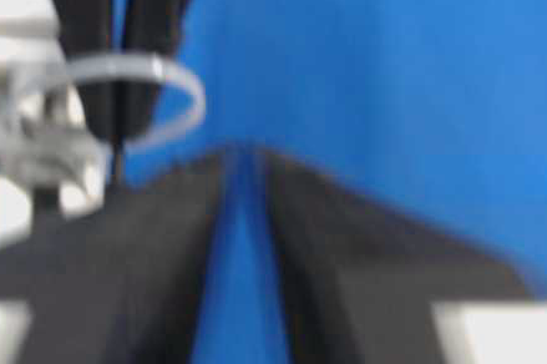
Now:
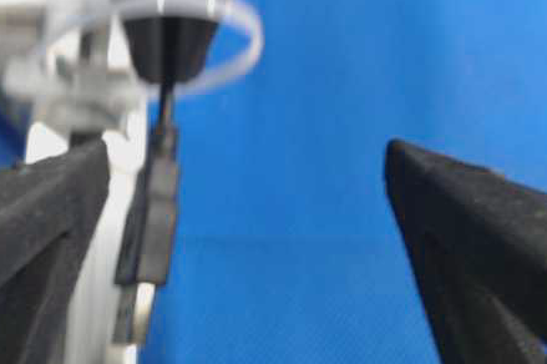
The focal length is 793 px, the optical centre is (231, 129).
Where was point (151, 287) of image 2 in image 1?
hidden
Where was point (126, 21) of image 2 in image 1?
[78, 87]
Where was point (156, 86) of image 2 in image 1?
[109, 144]
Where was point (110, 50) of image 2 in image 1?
[69, 108]
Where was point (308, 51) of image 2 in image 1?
[259, 99]
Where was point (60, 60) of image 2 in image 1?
[24, 119]
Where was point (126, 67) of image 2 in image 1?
[83, 126]
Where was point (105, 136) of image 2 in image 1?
[64, 190]
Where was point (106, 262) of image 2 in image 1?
hidden
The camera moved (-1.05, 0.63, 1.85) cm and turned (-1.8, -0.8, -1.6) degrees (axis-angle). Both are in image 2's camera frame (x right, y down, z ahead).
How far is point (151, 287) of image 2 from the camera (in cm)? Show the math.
Same point in image 1: hidden, so can't triangulate
Depth ≈ 16.0 cm
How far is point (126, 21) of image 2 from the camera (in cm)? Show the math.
Same point in image 1: (78, 87)
Lens distortion: small
With the camera's turn undone = (78, 87) rotated by (1.8, 0.8, 1.6) degrees = (91, 58)
Disparity in y = 58 - 21 = 37 px
Pixels from centre = 58 - 129 = -71 px
Depth = (focal length * move down - pixels from centre * move ahead) / disparity = (793 * 0.63 - (-71) * 1.85) / 37 = (499.59 - (-131.35)) / 37 = 630.94 / 37 = 17.1 cm
